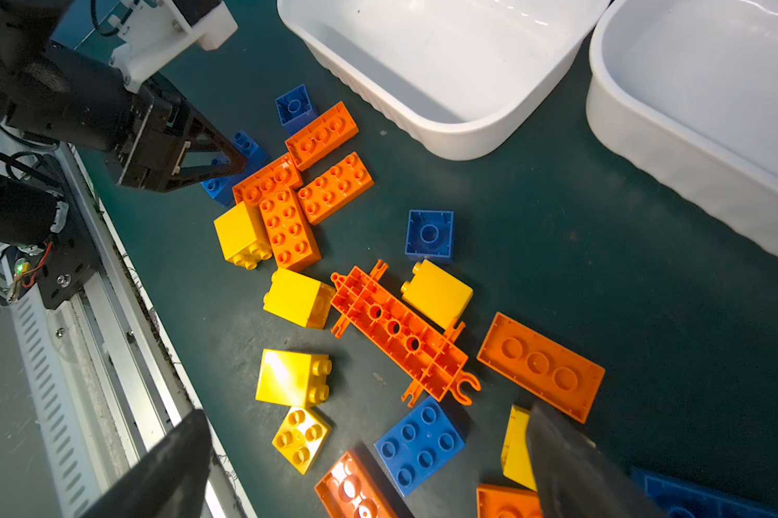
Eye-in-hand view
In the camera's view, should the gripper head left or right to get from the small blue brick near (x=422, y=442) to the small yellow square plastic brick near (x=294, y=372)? left
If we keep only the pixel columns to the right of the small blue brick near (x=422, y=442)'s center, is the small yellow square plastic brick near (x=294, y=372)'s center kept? no
